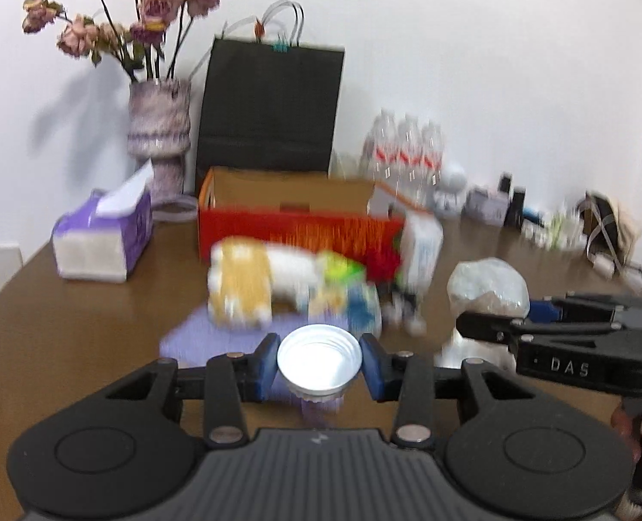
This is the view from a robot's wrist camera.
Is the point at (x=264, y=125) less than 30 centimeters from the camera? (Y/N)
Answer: N
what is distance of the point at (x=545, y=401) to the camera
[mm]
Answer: The point at (x=545, y=401) sits about 61 millimeters away.
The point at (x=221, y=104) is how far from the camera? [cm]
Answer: The depth is 51.1 centimeters.
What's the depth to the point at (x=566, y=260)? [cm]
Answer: I'd estimate 62.6 centimeters.
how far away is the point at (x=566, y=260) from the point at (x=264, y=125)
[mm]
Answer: My estimate is 757 millimeters.
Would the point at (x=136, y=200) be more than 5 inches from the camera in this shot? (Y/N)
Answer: Y
